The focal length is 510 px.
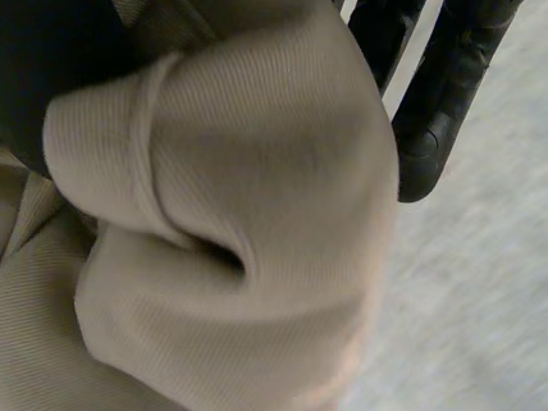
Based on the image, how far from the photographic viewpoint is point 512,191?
0.517 m

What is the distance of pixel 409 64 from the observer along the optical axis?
57.4 centimetres

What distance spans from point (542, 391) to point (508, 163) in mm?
219

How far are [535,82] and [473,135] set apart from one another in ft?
0.266

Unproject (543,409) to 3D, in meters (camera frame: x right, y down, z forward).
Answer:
(0.247, 0.187, 0.478)

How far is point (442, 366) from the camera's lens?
51.2 centimetres

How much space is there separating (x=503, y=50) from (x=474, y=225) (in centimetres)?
19.2

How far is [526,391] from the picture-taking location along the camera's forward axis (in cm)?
48.5

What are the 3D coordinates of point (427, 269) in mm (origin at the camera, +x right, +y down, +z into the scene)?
(158, 66, 532)

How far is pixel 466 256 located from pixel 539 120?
0.157 metres

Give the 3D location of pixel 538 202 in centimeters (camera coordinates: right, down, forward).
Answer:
(26.0, -0.3, 50.7)

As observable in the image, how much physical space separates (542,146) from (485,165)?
0.056m

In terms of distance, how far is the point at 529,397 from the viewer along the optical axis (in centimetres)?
48.3

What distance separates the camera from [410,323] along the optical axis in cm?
52.9

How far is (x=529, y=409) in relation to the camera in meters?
0.482

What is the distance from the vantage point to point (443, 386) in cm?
50.9

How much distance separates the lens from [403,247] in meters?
0.543

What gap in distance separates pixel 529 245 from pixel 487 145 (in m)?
0.109
